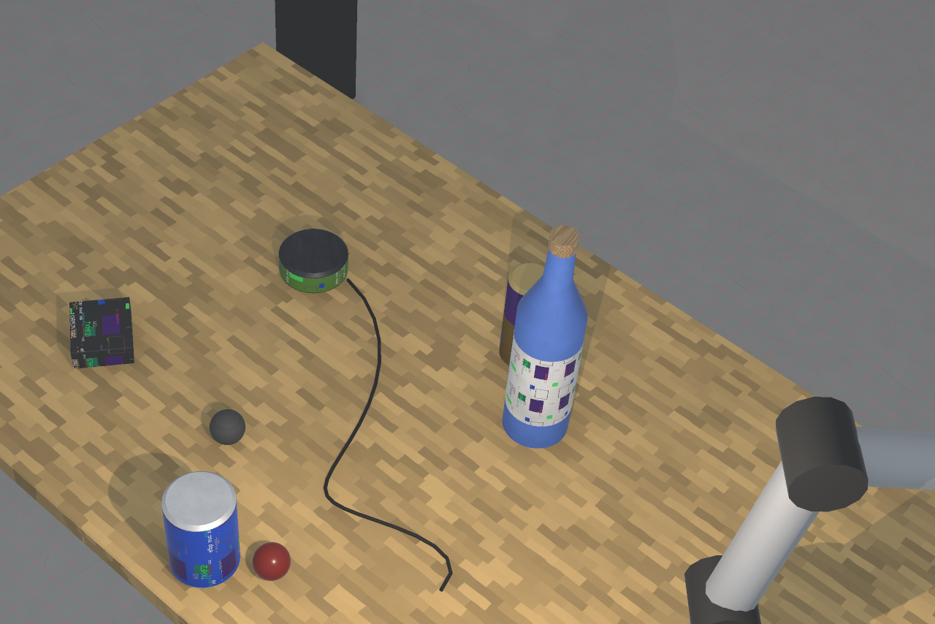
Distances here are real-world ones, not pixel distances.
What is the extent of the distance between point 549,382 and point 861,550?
0.389 meters

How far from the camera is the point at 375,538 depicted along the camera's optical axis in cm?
167.8

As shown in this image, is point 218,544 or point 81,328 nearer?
point 218,544

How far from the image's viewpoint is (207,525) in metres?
1.545

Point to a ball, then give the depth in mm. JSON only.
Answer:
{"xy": [271, 561], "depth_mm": 1607}

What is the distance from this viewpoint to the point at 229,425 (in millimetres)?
1723

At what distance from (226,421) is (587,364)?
1.435 ft

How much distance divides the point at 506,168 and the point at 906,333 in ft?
2.842

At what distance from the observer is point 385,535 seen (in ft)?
5.519

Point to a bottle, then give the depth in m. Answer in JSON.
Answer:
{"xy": [546, 349], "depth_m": 1.653}

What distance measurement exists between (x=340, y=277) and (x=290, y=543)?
38.4cm

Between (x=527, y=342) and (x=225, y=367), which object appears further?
(x=225, y=367)

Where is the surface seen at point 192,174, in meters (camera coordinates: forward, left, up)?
(2.047, 0.360, 0.180)

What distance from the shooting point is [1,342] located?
1830 mm

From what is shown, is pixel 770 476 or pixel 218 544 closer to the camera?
pixel 218 544

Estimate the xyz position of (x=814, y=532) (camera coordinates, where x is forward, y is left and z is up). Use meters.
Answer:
(1.724, -0.382, -0.243)

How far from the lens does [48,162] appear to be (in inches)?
124.22

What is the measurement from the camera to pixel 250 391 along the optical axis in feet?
5.922

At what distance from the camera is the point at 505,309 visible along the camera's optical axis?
1802 mm
